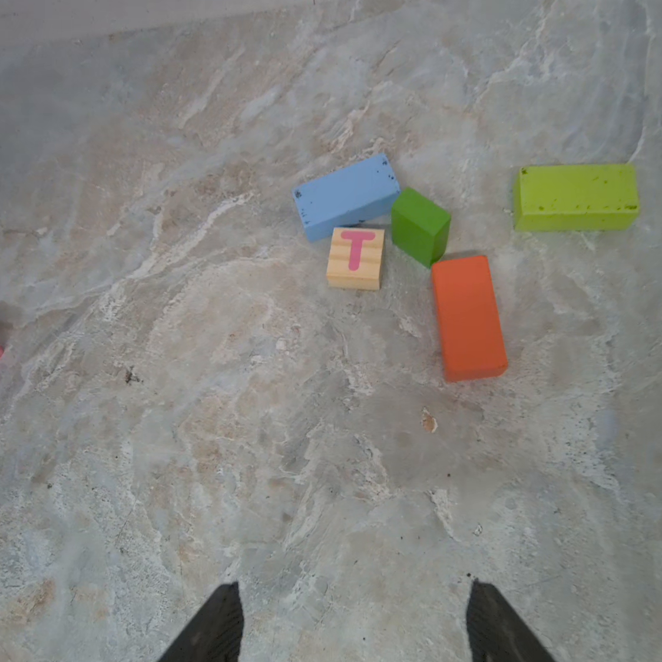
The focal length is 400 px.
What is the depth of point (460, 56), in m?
0.272
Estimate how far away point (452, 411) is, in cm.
21.1
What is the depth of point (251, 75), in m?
0.290
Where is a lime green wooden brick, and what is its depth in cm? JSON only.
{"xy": [567, 197], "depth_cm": 21.8}
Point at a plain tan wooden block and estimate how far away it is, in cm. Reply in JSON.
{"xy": [358, 244], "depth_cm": 22.8}
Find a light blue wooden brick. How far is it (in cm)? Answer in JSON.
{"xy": [355, 195], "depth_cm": 23.5}
